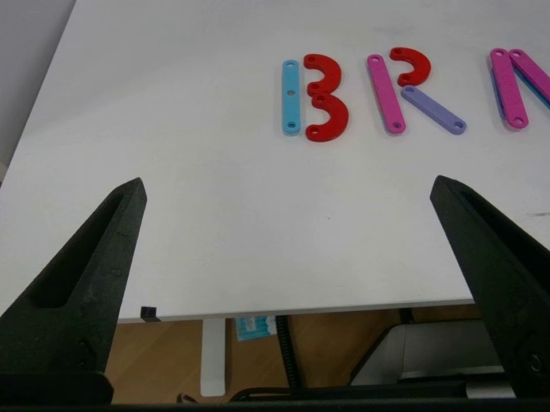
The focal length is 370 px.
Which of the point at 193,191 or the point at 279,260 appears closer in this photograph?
the point at 279,260

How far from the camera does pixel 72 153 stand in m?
0.41

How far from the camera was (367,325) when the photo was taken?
3.437ft

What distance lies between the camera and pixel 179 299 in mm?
321

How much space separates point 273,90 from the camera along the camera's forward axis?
0.44 m

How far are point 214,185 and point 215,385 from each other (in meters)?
0.79

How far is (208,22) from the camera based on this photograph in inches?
20.66

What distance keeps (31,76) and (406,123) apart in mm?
490

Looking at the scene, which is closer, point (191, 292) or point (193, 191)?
point (191, 292)

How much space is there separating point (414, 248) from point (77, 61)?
49.1cm

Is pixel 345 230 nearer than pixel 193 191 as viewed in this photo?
Yes

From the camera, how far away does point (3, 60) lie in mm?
441

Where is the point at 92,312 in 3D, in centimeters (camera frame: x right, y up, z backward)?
(-4.1, -2.4, -8.1)

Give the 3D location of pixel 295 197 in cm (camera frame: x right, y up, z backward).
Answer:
(2.0, 0.9, -36.7)

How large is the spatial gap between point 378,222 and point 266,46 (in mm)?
289

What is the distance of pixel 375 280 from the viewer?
321mm

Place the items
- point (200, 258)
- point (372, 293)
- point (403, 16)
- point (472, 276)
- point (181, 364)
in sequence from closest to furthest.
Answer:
point (472, 276) < point (372, 293) < point (200, 258) < point (403, 16) < point (181, 364)

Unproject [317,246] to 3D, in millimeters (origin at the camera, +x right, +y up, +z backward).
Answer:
(38, -37, -340)

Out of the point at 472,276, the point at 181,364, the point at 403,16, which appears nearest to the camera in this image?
the point at 472,276

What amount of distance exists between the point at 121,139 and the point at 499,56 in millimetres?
453

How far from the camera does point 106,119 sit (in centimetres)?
43.7

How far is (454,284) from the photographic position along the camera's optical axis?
0.32m

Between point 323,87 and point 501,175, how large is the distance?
20.8 centimetres
